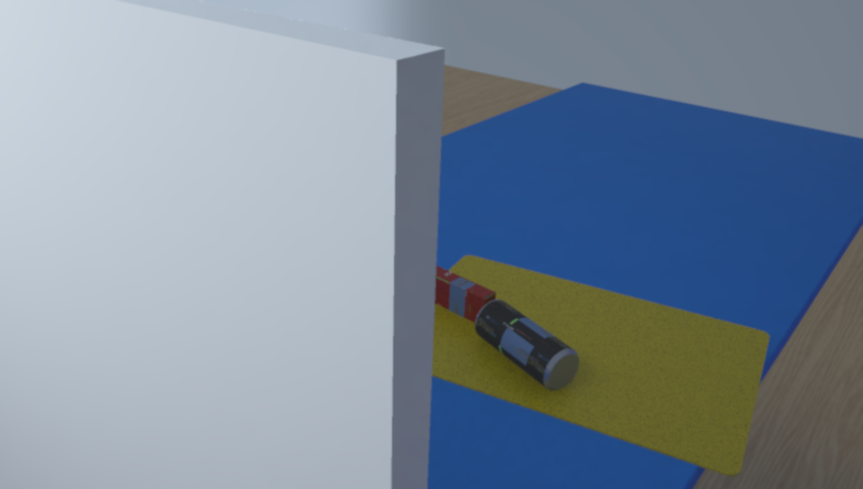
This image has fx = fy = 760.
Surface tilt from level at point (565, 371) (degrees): 90
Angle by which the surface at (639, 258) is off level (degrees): 0
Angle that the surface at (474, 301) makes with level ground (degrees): 89
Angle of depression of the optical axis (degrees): 26
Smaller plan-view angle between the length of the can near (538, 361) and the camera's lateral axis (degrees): 56
